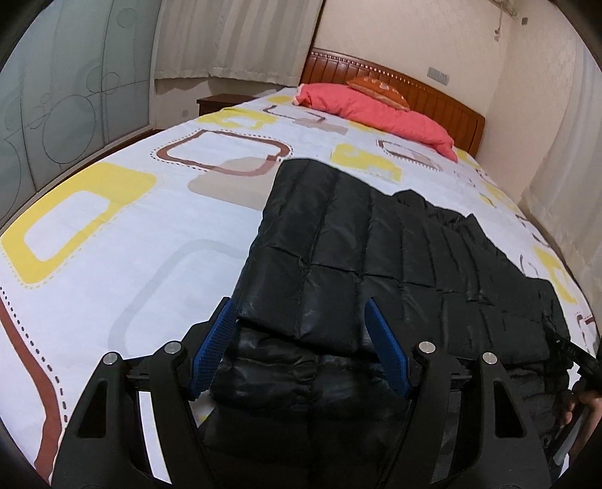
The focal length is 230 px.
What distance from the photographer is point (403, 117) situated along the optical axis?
3.195 feet

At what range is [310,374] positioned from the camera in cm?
12.7

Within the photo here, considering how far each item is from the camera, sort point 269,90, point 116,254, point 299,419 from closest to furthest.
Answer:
point 299,419 → point 116,254 → point 269,90

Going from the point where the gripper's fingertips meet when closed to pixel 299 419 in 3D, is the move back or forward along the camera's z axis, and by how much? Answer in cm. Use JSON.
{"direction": "back", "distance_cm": 2.5}

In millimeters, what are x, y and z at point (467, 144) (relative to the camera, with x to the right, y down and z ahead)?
(1234, -745, 1282)

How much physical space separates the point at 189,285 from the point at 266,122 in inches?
23.63

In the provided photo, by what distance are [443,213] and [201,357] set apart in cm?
42.8

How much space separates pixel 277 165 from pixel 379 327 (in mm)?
353

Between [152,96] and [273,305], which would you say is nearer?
[273,305]

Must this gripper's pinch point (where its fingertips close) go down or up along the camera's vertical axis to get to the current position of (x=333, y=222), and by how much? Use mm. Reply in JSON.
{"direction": "up", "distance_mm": 55}

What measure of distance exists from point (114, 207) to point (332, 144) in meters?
0.511

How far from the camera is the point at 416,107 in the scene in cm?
126.1

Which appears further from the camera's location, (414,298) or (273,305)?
(414,298)

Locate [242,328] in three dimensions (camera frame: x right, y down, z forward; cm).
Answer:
(-3.6, 5.2, 13.5)

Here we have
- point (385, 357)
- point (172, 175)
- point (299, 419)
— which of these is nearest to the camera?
point (385, 357)

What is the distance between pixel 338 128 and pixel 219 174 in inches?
23.48

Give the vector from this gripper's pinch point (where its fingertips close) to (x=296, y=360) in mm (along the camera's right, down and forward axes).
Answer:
(-3, 37, 1)

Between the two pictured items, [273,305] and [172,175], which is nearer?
[273,305]

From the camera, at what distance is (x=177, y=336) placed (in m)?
0.141

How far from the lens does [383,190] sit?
0.410 m

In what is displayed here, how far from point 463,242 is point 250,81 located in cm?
174.8

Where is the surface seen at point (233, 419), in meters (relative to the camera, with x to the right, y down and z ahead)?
(-0.038, 0.098, 0.100)

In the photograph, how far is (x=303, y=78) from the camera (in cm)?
129.6

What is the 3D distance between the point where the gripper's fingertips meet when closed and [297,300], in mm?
23

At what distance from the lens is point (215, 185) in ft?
0.976

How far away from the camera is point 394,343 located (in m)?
0.076

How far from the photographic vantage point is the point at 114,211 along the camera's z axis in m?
0.215
